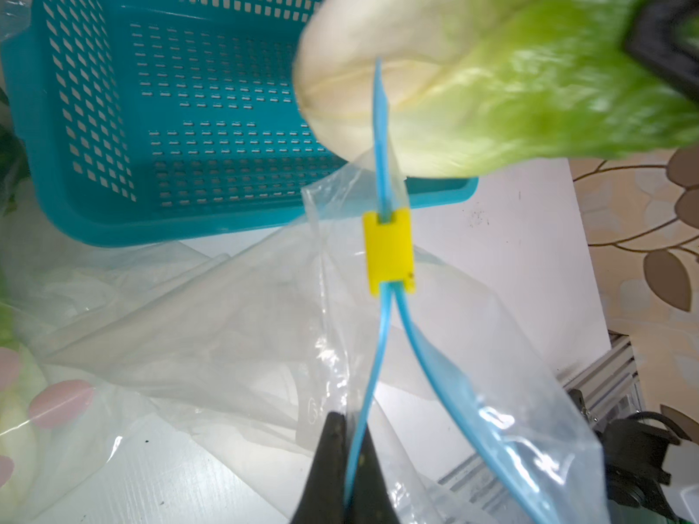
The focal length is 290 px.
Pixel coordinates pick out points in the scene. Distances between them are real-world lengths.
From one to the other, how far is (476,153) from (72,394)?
0.810ft

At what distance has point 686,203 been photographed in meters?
0.508

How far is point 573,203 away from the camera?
0.571 metres

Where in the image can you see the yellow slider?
(388,253)

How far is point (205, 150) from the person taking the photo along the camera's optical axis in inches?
11.38

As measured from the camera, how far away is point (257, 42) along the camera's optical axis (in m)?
0.323

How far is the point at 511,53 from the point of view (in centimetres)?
11.1

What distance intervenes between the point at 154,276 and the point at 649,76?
0.334 meters

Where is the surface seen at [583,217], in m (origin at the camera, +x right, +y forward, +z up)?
(0.510, 0.642, 0.091)

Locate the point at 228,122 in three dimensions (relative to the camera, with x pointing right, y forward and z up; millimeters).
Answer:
(-126, 301, 136)

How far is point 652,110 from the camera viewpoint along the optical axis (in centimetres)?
11.0

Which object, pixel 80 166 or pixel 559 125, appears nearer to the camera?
pixel 559 125

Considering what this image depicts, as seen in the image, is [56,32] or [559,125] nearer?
[559,125]

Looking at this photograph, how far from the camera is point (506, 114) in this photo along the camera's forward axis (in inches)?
4.88

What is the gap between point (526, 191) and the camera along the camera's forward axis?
51.0 cm

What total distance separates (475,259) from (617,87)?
0.349 m

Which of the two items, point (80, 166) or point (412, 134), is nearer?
point (412, 134)

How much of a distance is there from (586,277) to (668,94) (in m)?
0.579
